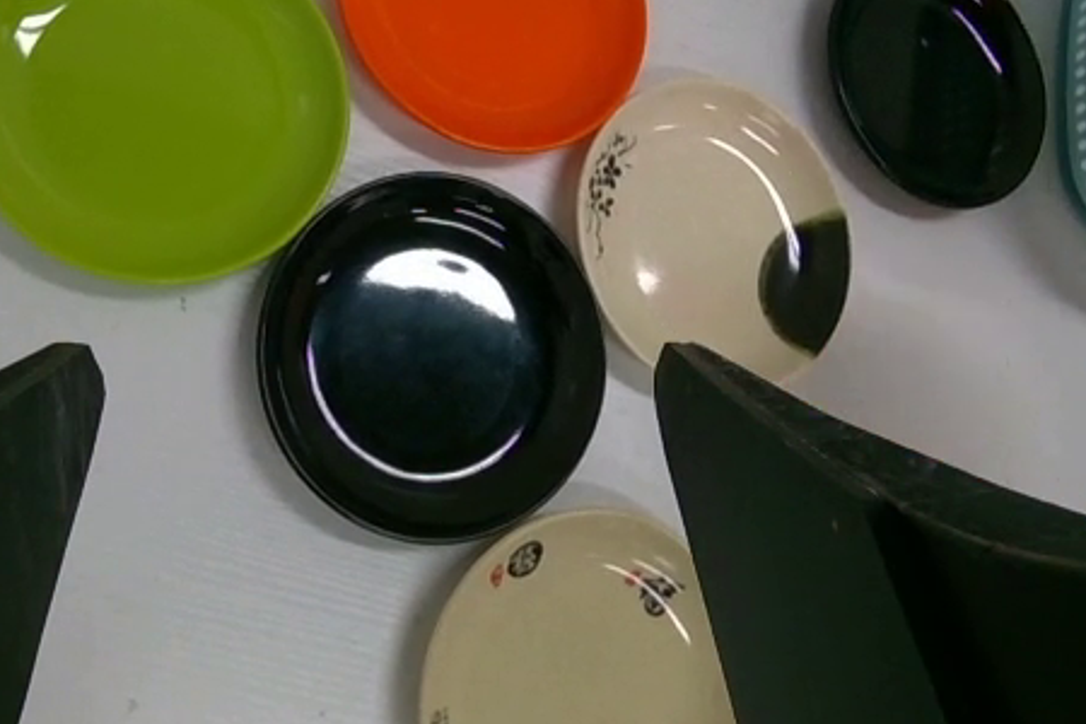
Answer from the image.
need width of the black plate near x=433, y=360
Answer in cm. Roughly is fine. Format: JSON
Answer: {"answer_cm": 15}
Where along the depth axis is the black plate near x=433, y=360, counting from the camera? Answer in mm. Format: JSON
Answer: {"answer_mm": 391}
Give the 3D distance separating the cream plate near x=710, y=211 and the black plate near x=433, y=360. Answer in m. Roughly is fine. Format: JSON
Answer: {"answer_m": 0.16}
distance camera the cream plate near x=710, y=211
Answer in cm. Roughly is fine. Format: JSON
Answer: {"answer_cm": 45}
